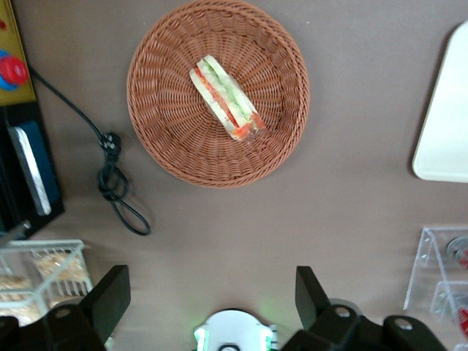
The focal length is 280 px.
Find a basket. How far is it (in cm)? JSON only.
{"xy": [183, 151], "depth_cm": 52.3}
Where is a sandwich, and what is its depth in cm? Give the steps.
Pixel: (227, 99)
Endpoints: (212, 110), (239, 89)
Apparent span = √((239 - 212)² + (110 - 89)²) = 34 px
True span ≈ 5.1 cm
Distance from the camera = focal length × true span / apparent span = 280 × 5.1 / 34 = 42.0 cm
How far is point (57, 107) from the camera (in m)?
0.521
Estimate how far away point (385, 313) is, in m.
0.664
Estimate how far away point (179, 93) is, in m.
0.488
